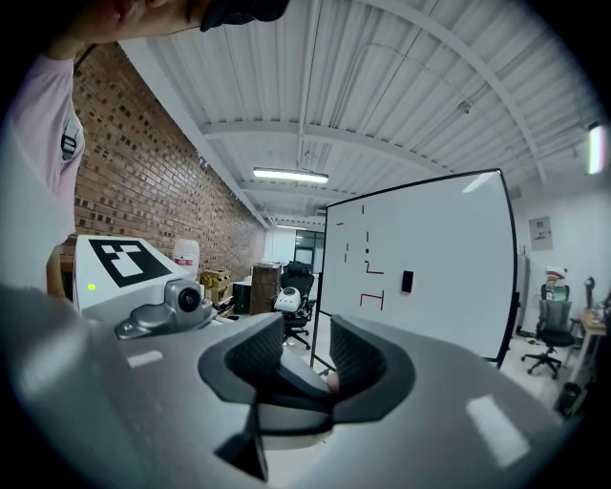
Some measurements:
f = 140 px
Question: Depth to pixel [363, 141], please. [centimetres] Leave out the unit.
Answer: 154.6

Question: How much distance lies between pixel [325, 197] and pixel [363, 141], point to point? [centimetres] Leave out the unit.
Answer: 161.1

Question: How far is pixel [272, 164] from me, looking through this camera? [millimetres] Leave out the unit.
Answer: 2407

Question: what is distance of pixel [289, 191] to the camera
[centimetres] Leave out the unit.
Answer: 311.1

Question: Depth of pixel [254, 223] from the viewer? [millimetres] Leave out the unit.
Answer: 4325

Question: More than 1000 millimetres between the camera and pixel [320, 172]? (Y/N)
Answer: Y

